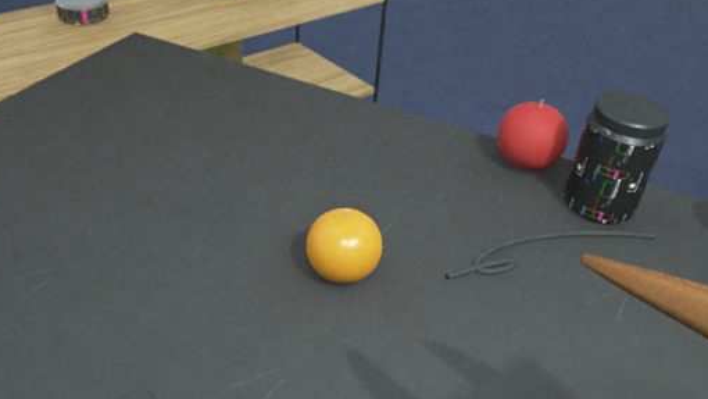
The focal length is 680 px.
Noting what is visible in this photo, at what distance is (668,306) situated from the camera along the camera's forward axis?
27.4cm

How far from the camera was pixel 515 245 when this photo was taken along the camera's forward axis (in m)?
0.700

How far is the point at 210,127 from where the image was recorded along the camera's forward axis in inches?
33.09

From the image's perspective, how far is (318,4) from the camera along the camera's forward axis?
133.0cm

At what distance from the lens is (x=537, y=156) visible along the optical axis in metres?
0.772

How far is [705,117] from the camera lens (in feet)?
8.001

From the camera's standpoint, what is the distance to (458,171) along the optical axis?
31.55 inches

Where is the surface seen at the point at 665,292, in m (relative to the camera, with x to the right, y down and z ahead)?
(0.127, 0.038, 0.276)

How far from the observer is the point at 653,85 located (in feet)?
8.584

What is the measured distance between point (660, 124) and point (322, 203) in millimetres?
351

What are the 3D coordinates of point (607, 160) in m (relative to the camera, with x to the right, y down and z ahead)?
(0.259, -0.040, 0.691)

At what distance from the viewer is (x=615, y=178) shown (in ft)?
2.289

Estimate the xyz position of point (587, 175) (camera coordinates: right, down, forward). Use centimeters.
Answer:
(24.7, -2.5, 71.5)

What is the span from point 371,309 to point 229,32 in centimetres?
74.2
